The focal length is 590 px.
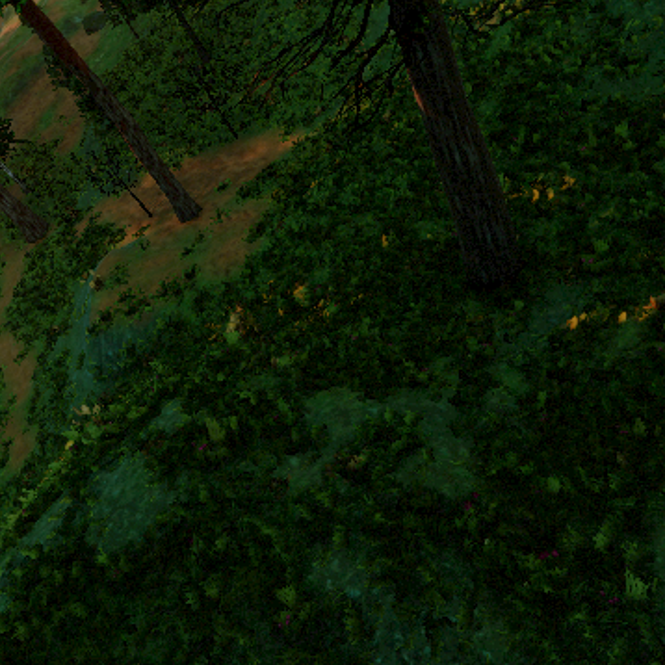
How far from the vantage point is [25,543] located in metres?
8.75

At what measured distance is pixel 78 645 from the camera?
6465mm

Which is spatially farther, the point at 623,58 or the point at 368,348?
the point at 623,58

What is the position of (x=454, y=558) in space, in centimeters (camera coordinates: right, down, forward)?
(114, 214, 604)

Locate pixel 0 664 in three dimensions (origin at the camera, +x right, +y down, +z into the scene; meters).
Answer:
(-3.72, 3.66, 6.71)

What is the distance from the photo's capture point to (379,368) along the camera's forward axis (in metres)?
9.32

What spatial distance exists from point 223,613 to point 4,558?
15.8ft

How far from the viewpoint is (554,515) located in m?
6.49

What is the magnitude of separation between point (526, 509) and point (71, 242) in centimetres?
2316

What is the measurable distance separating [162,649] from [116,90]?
2998cm

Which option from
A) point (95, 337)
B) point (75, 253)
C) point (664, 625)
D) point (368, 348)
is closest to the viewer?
point (664, 625)

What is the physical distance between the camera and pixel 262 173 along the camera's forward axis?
19397 millimetres

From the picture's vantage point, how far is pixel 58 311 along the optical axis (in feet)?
75.4

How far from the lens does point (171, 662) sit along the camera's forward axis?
19.7 feet

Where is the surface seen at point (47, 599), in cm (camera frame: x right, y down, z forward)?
(-340, 312, 709)

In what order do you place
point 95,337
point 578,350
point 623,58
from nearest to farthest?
1. point 578,350
2. point 623,58
3. point 95,337

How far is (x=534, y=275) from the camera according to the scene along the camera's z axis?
10803 mm

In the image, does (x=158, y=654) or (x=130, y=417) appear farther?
(x=130, y=417)

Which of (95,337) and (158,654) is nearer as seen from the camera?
(158,654)

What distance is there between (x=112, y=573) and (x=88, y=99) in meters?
22.6

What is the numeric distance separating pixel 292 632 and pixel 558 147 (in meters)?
10.5

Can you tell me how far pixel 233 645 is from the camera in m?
5.92

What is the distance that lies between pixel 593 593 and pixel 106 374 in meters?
15.3
